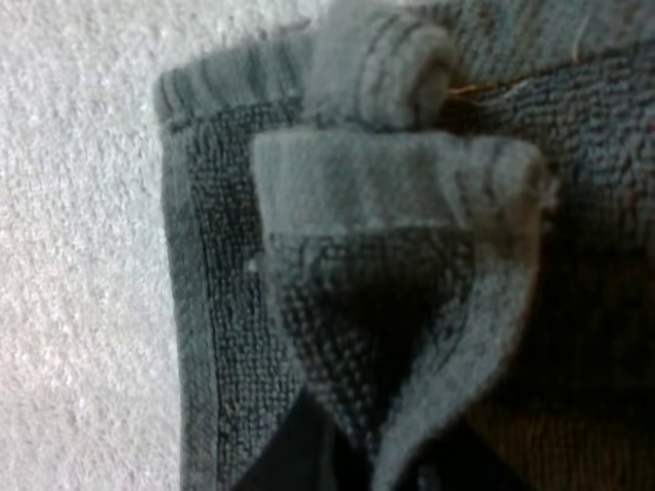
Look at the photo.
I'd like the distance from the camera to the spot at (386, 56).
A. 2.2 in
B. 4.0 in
B.
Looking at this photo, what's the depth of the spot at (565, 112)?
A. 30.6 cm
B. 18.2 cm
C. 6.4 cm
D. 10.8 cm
D.
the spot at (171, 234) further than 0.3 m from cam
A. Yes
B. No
B.
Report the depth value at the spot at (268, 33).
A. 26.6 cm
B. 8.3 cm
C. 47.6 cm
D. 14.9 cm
D.
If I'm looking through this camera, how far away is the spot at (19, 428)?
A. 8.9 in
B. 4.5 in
A.
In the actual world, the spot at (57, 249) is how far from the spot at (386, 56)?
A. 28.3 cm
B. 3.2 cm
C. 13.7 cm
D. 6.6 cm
C.
